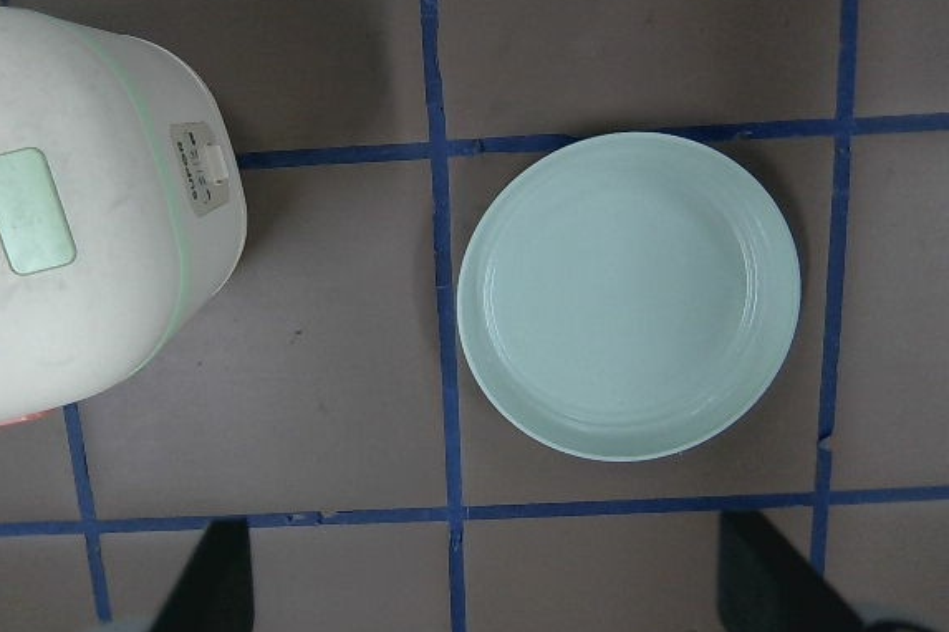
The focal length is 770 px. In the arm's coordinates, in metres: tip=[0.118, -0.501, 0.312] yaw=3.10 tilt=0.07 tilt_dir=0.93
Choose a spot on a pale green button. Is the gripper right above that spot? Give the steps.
Pale green button: pixel (19, 187)
Spot straight below the gripper: (463, 278)
Error right in the picture: about -0.166 m
Error up in the picture: about 0.065 m
Picture right, in the arm's axes = (cos(yaw), sin(yaw)) = (cos(3.10), sin(3.10)) = (-0.999, 0.042)
Picture up, in the arm's axes = (-sin(yaw), cos(yaw)) = (-0.042, -0.999)
Move = error right * picture right + error up * picture up = -0.166 * (-0.999, 0.042) + 0.065 * (-0.042, -0.999) = (0.163, -0.072) m
New position = tip + move = (0.118, -0.501) + (0.163, -0.072) = (0.281, -0.573) m
Length of the move = sqrt(0.163^2 + (-0.072)^2) = 0.178 m
Lined up (within 0.02 m)? 0.178 >= 0.02, so no
